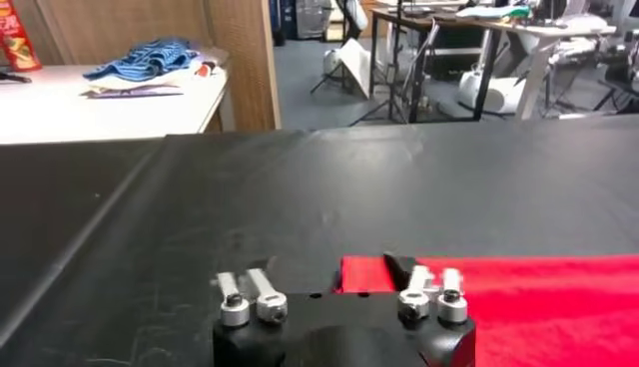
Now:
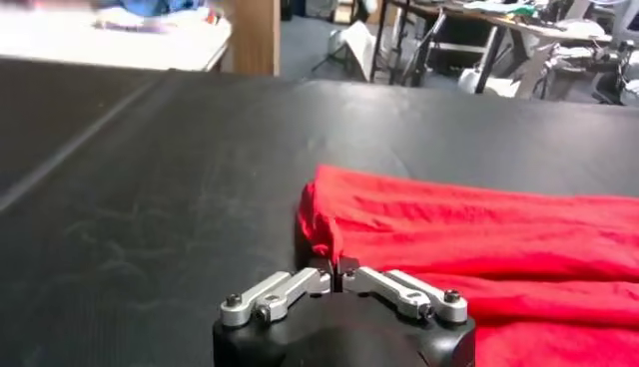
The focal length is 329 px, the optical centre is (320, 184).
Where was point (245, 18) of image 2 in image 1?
[239, 57]
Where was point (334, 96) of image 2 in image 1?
[342, 148]
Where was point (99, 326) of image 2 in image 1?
out of view
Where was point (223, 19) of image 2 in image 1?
[217, 67]
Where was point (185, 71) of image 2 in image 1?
[180, 135]
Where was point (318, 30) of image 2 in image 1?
[311, 52]
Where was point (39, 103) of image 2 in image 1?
[30, 204]
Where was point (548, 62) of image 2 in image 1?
[550, 58]
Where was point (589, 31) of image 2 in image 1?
[591, 25]
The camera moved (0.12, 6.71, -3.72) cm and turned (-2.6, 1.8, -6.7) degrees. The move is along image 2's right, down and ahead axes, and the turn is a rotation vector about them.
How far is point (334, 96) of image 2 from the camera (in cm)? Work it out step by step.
Same point in image 1: (342, 148)
Lens distortion: small
Without the rotation = (342, 148) rotated by (2.6, -1.8, 6.7) degrees = (337, 135)
Parallax in y = 135 − 96 = 39 px
Pixels from centre = 135 − 184 = -49 px
Depth = (focal length × move down − pixels from centre × move ahead) / parallax = (329 × 6.71 − (-49) × (-3.72)) / 39 = (2207.59 − 182.28) / 39 = 2025.31 / 39 = 51.9 cm
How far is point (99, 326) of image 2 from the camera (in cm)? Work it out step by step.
Same point in image 1: out of view, so can't triangulate
Depth ≈ 18.6 cm
